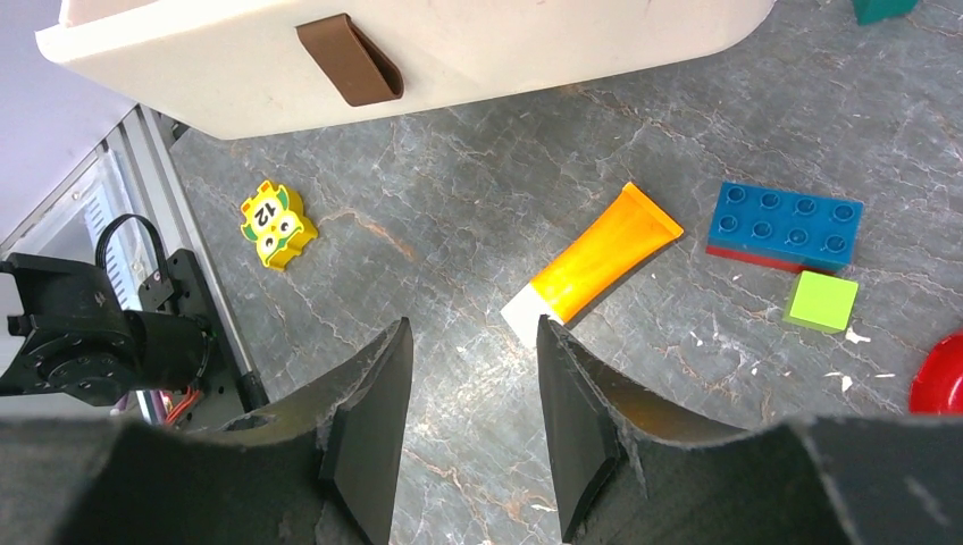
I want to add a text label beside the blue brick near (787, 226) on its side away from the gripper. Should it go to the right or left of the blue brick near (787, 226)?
right

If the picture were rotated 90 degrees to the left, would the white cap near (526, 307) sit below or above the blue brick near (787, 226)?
below

